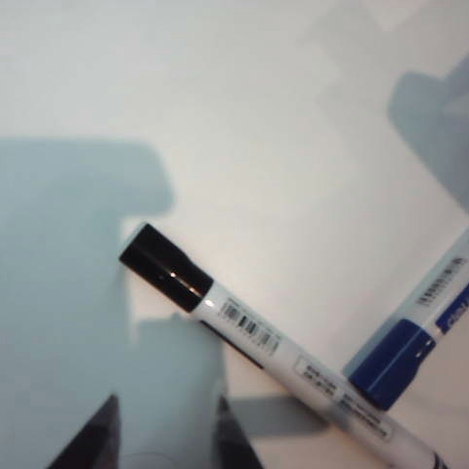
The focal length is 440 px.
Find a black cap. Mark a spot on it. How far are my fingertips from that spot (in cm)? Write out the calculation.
Where the fingertips would meet: pixel (167, 413), depth: about 9.5 cm
Black cap: pixel (150, 254), depth: about 15.0 cm
Ahead = object depth - fingertip depth = 15.0 - 9.5 = 5.5 cm
Right of the fingertips: about -1.1 cm
Down from the fingertips: about -3.2 cm
Distance = sqrt(ahead^2 + right^2 + down^2) = sqrt(5.5^2 + (-1.1)^2 + (-3.2)^2) = 6.5 cm
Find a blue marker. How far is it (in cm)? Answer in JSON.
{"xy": [448, 292], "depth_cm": 16.4}
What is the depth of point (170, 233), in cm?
16.2
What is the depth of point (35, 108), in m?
0.156
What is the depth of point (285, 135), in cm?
16.9
